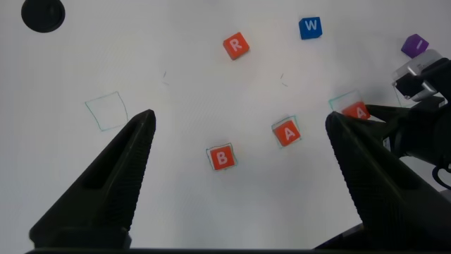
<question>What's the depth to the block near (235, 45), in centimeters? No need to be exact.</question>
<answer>34</answer>
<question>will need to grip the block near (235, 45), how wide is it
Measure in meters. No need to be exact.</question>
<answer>0.03</answer>
